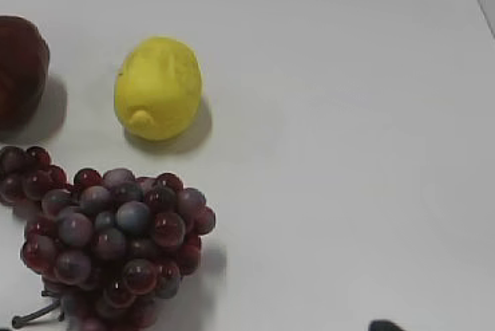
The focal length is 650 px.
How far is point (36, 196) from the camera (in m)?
0.413
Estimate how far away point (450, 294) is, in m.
0.416
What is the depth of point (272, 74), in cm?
54.3
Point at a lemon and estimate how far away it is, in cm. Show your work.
Position in the image: (159, 87)
Opposite edges: (158, 36), (158, 142)
Size in the image = 142 - 36 = 106 px
Real size ≈ 7.4 cm
Distance from the camera = focal length * real size / size in the image = 650 * 7.4 / 106 = 45.4 cm
